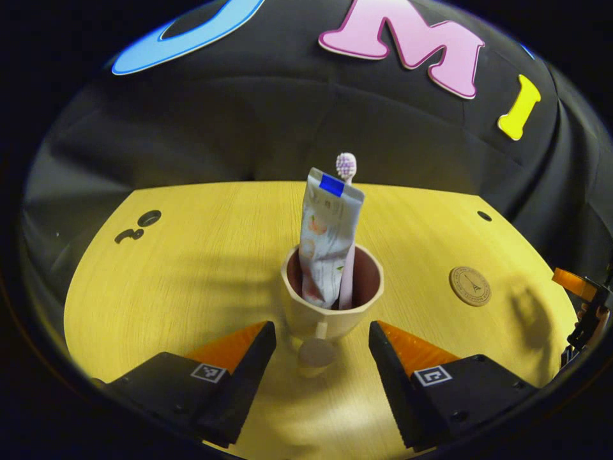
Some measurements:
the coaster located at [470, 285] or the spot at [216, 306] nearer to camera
the spot at [216, 306]
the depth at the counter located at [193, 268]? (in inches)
9.6 inches
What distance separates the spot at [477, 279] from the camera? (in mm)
259 millimeters
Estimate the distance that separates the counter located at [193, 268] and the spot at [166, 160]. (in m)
0.264 meters
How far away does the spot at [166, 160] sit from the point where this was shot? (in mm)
320 millimeters
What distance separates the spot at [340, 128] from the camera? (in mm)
324 millimeters
